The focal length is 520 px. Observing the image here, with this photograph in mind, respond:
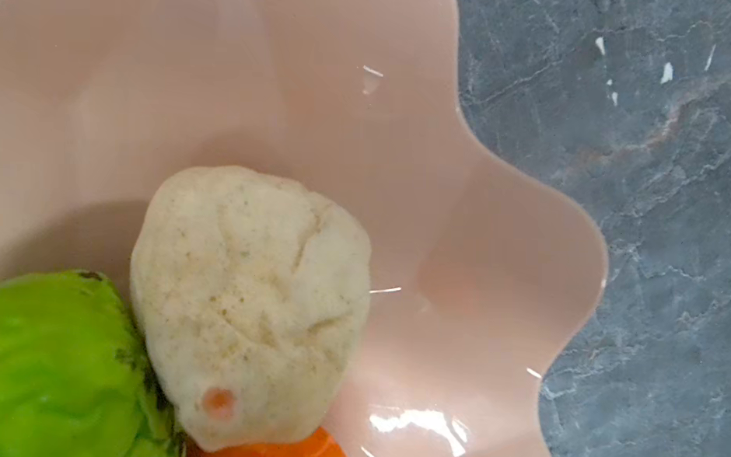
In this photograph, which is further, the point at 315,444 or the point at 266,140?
the point at 266,140

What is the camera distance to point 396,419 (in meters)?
0.206

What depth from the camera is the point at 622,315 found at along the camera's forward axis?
295mm

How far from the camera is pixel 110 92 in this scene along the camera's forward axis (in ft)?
0.450

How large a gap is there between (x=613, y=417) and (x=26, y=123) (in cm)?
29.6

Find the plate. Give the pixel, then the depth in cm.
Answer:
[27, 73], 11.8 cm

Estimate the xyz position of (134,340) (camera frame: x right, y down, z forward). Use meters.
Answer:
(-0.055, 0.025, 0.115)

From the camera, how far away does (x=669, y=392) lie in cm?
31.6

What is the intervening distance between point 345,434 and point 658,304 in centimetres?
19.4

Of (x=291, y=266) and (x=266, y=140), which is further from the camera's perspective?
(x=266, y=140)

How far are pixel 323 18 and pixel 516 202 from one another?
0.081 m

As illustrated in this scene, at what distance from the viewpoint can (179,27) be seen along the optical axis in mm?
135

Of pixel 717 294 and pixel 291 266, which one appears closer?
pixel 291 266

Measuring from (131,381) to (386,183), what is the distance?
10.5 cm

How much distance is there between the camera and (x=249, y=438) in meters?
0.116

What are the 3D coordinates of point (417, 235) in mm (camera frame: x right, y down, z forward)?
(16, 3, 189)

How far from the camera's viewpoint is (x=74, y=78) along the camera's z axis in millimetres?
129

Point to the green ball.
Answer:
(19,421)

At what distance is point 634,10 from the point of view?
291mm
